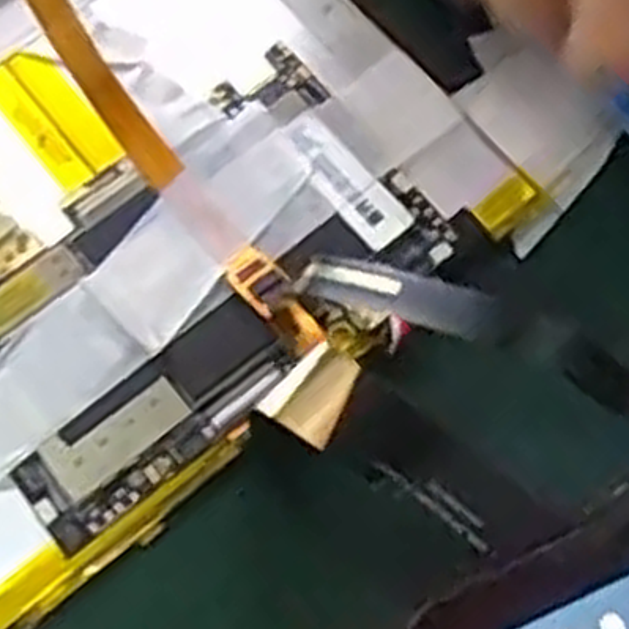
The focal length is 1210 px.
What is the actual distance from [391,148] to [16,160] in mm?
75

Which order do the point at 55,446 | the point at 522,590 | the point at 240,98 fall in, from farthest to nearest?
the point at 240,98 > the point at 55,446 > the point at 522,590

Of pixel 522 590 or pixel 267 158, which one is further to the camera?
pixel 267 158

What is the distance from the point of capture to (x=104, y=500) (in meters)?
0.218

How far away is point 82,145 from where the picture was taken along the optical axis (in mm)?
240

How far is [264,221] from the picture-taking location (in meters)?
0.233

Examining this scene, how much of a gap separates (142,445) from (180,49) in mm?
82

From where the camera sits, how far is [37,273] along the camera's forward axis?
0.753 ft

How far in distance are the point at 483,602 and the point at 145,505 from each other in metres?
0.062

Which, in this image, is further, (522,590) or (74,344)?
(74,344)

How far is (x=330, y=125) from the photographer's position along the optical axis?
0.786 ft

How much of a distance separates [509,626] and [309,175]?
90 mm

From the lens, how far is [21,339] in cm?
22.5

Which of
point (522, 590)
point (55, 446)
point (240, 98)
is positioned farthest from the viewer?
point (240, 98)

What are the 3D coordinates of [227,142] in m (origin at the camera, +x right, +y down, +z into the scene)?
(-0.017, -0.034, 0.237)

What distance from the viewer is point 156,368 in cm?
22.4

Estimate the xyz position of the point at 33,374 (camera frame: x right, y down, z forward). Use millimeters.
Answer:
(-52, 11, 223)

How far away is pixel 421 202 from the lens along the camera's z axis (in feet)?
0.773

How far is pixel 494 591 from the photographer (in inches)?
7.74

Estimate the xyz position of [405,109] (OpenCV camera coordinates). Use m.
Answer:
(0.018, -0.041, 0.242)

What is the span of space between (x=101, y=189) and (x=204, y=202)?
2.1cm

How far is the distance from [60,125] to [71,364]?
0.168ft
